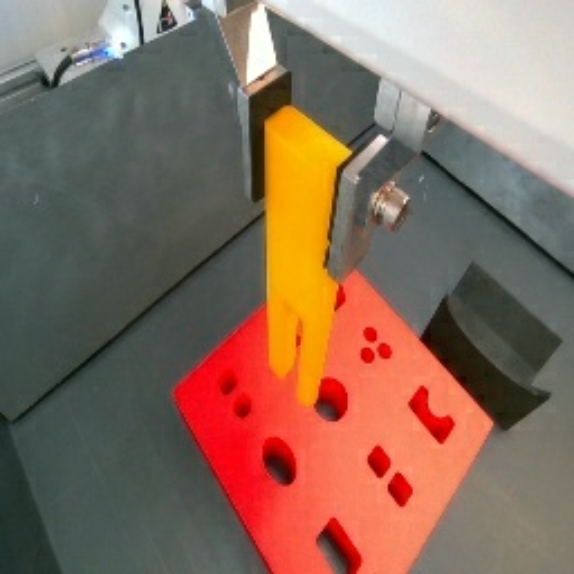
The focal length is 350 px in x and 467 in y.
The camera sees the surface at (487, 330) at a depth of 44.6 cm.
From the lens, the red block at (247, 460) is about 32.2 cm away.
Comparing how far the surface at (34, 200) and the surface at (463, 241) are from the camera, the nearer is the surface at (34, 200).
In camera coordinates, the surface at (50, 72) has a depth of 65.5 cm.
